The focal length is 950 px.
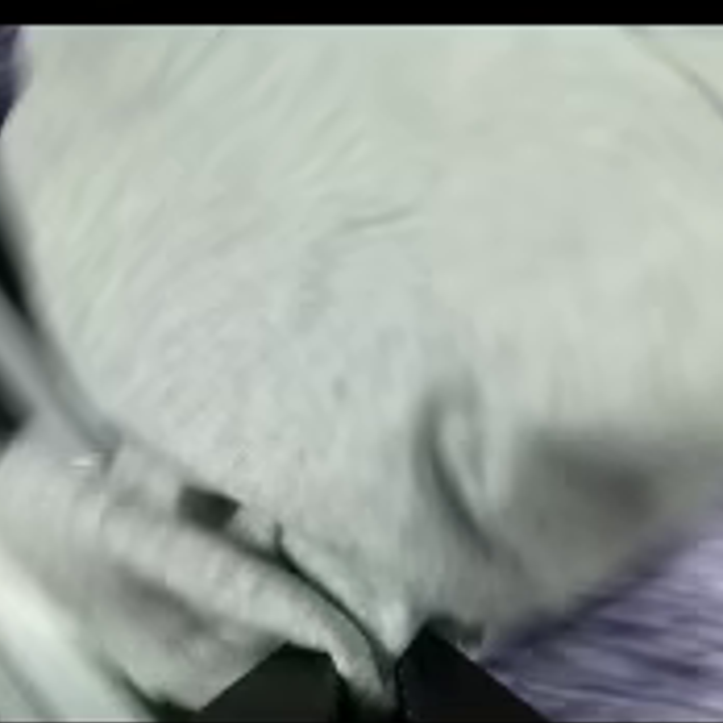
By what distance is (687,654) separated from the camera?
25.7 cm

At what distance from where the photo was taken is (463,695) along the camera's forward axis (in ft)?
0.471

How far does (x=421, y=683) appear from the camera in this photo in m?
0.152

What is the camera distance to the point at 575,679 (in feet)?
0.868

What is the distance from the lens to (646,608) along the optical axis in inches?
10.16

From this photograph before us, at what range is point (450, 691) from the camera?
0.478 ft

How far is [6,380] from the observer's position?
29.3cm

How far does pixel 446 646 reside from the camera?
0.168 meters
